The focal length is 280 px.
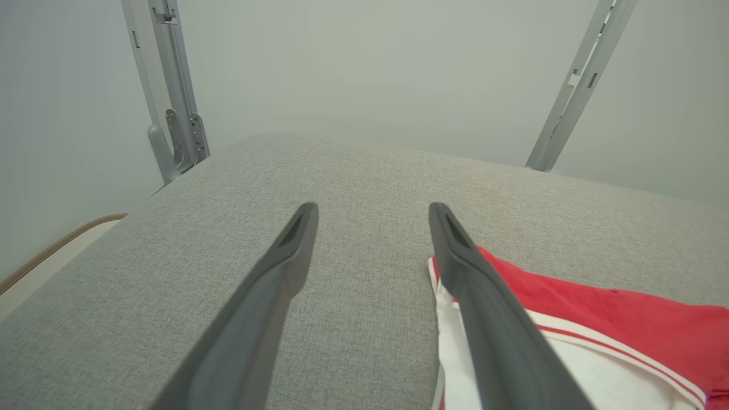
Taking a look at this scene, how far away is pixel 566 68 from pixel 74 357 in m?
0.893

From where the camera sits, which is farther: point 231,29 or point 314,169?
point 231,29

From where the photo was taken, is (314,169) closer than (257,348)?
No

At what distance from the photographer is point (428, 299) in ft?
0.713

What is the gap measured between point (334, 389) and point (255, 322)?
0.440 ft

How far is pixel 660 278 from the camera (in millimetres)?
256

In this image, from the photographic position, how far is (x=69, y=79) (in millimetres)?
460

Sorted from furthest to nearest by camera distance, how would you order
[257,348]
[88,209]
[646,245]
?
[88,209] > [646,245] > [257,348]

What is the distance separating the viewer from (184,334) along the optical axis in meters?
0.182

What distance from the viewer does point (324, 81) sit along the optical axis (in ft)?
2.362

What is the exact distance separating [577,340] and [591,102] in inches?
27.80

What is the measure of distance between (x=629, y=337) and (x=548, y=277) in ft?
0.206

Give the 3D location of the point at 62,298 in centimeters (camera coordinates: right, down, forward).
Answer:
(-23.0, 7.9, 19.6)

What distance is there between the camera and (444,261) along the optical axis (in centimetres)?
8.4

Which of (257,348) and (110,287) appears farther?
(110,287)

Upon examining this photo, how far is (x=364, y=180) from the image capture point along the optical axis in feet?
1.150

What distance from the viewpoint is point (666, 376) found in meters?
0.152

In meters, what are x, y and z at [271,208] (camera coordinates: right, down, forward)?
(-0.099, 0.013, 0.293)

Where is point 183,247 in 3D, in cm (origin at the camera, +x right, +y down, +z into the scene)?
(-16.1, 4.7, 24.2)

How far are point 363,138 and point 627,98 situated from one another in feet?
2.143

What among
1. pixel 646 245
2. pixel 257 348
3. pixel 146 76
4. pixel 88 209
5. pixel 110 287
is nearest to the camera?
pixel 257 348

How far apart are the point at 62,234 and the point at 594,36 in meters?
1.156

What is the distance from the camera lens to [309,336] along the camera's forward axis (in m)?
0.188
